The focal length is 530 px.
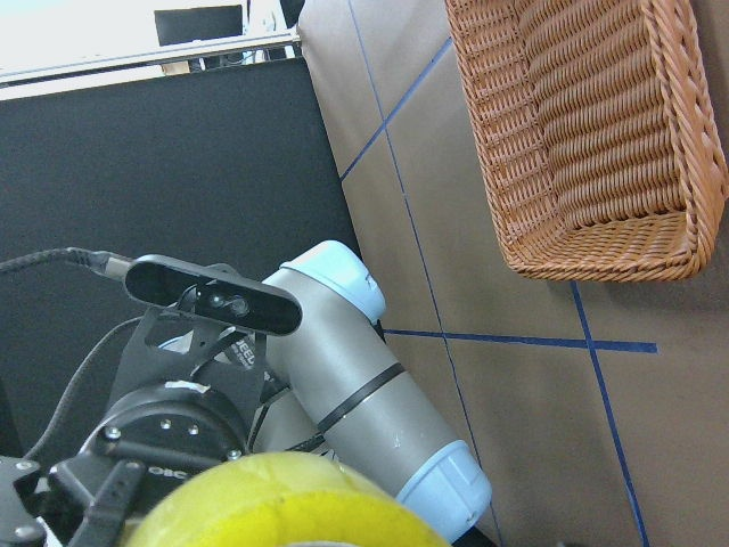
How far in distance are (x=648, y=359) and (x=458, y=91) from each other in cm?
39.9

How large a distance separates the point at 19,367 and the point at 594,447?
3.754ft

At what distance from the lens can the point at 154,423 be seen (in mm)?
257

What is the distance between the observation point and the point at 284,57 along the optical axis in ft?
4.525

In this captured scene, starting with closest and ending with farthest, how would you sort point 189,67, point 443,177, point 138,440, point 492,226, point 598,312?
point 138,440, point 598,312, point 492,226, point 443,177, point 189,67

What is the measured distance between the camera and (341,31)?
1.051 metres

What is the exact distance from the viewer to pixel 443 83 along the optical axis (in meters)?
0.718

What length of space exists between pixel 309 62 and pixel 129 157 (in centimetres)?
50.2

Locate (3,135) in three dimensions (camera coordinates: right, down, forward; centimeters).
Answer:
(-81.6, -30.8, 118.2)

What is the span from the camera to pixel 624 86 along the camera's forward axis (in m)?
0.423

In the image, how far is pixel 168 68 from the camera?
1.295 m

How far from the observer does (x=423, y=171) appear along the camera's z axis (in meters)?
0.857

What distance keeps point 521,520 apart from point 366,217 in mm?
692

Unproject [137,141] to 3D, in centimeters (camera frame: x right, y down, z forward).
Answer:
(-54.4, -30.9, 125.2)

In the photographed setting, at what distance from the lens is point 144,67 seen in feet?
4.137

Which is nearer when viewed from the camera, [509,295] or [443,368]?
[509,295]

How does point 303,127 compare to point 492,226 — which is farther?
point 303,127

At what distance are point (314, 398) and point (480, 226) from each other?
1.422ft

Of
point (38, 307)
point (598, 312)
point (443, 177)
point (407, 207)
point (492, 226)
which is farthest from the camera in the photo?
point (38, 307)

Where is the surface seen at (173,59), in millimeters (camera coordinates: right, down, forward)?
(-460, -508, 1260)

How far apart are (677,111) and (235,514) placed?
1.080 feet

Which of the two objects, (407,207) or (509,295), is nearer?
(509,295)

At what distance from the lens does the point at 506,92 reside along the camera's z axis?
533mm
